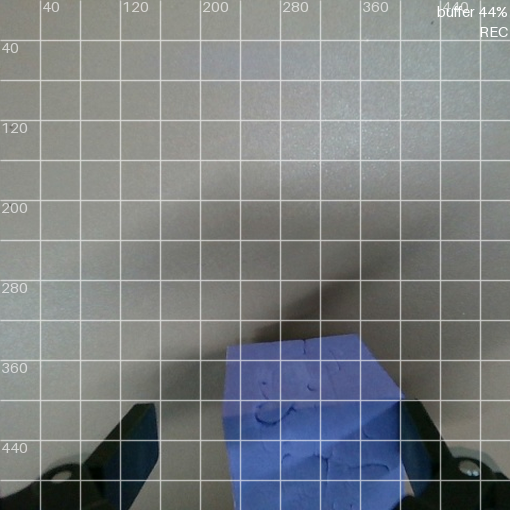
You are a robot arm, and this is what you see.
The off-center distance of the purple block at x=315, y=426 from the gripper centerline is 1.4 centimetres right.
